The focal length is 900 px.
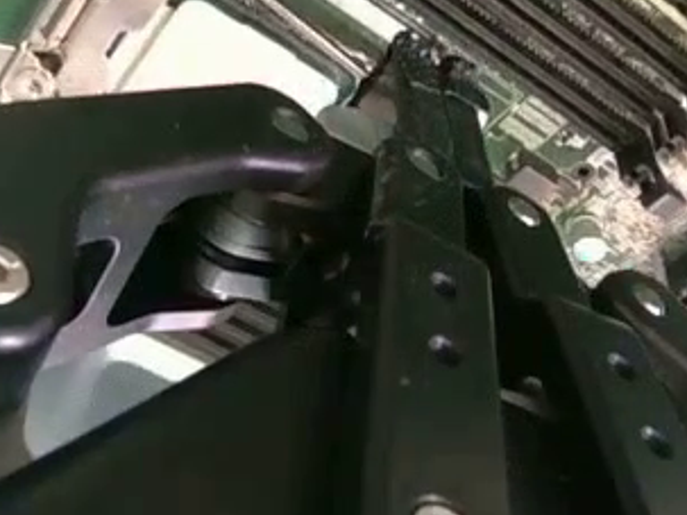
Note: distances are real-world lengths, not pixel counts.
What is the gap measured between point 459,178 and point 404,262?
32mm

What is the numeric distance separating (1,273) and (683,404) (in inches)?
3.01

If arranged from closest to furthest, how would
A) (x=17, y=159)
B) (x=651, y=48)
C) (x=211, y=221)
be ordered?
1. (x=17, y=159)
2. (x=211, y=221)
3. (x=651, y=48)

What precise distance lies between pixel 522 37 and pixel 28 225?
132 mm

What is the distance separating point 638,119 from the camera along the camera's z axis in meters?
0.193

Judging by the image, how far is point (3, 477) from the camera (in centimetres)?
7.0

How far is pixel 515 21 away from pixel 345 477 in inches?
5.17

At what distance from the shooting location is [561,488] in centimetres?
8.5

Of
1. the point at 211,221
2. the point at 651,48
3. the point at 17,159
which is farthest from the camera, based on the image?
the point at 651,48

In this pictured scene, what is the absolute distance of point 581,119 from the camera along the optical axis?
19.2 cm

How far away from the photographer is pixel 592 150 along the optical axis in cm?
20.4

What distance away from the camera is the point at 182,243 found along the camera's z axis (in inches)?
4.26

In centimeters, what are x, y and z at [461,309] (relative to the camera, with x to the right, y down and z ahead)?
(1.2, 0.5, 9.0)

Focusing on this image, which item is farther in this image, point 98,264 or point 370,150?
point 370,150

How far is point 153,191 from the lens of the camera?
0.092 metres

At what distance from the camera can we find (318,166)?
10.8cm

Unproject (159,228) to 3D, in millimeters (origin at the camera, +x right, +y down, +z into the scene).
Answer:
(-22, -4, 108)

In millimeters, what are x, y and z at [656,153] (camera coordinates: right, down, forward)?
(67, -22, 189)

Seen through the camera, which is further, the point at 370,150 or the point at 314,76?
the point at 314,76

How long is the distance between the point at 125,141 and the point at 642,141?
13.4cm

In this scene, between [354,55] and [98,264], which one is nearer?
[98,264]

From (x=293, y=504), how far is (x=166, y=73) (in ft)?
0.446

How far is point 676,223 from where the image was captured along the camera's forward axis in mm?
217
